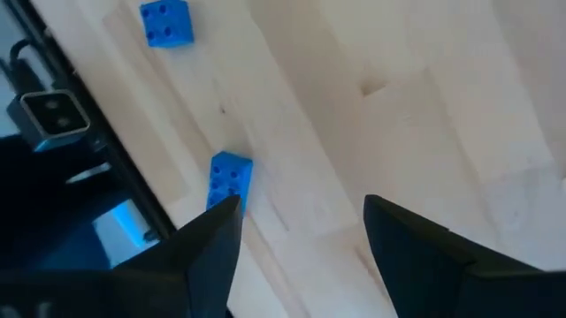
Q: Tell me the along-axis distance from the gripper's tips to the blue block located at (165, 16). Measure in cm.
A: 15.3 centimetres.
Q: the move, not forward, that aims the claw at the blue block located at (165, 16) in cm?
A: Left by 10.2 centimetres, up by 8.1 centimetres.
